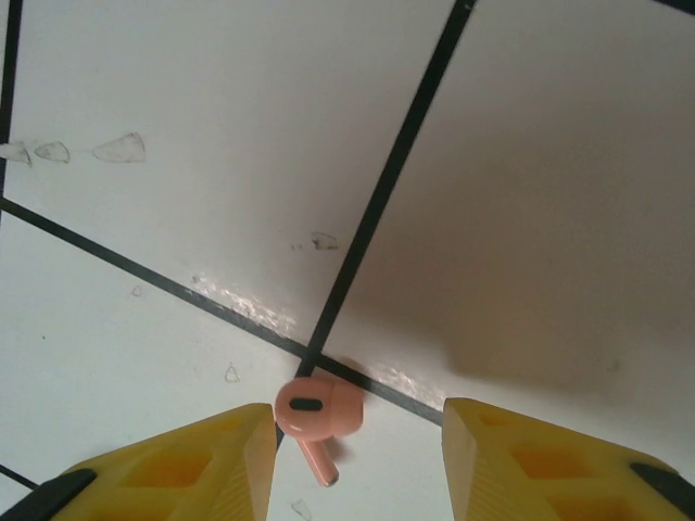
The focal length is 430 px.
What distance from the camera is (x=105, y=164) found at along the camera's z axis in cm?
10.9

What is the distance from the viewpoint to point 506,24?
0.082 m

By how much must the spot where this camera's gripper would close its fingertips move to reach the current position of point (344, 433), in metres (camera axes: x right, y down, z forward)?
(-0.003, 0.007, 0.013)

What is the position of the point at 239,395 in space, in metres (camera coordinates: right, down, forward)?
(-0.030, 0.037, 0.121)

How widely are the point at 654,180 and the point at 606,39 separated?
29 millimetres

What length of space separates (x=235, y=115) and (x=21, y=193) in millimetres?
69

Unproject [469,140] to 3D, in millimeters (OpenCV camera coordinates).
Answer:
(26, -26, 89)

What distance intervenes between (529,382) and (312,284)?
57 mm

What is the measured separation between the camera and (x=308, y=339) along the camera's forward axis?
11.1cm

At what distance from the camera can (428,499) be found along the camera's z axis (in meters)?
0.117

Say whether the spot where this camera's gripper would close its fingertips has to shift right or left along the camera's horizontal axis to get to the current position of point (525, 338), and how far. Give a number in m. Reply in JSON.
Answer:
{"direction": "right", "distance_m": 0.039}

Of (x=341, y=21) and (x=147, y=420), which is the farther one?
(x=147, y=420)

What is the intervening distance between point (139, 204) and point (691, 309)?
0.427 ft

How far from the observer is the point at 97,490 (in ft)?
0.195

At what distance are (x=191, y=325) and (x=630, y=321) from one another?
10.7cm

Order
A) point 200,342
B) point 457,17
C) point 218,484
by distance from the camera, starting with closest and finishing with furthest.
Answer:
point 218,484, point 457,17, point 200,342

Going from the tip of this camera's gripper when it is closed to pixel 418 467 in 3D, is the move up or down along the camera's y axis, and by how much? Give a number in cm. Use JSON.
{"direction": "down", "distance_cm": 2.0}

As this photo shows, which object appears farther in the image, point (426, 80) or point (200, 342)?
point (200, 342)

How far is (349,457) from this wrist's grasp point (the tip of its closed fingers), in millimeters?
32

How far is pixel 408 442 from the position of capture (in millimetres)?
113

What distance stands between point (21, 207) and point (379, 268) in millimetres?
101

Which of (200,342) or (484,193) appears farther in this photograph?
(200,342)

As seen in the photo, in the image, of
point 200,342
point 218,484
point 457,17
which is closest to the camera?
point 218,484

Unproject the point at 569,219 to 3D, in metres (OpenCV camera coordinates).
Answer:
(0.047, -0.009, 0.089)

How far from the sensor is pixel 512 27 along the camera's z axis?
0.082m

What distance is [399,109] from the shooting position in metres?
0.090

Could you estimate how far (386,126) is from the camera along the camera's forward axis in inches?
3.62
